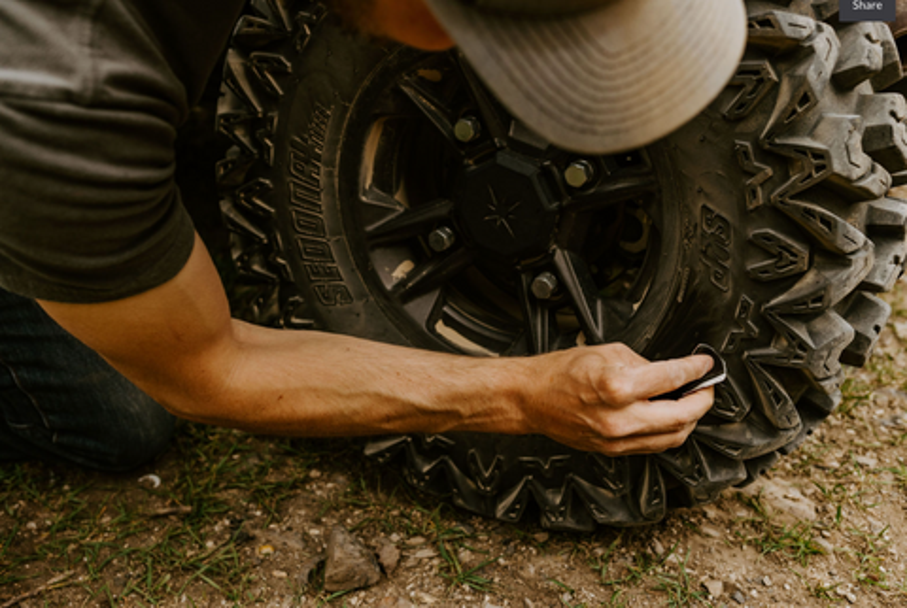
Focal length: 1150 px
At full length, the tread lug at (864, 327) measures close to 6.4 cm.
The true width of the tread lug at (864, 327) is 3.1 cm.
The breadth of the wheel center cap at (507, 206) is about 10.0 cm.
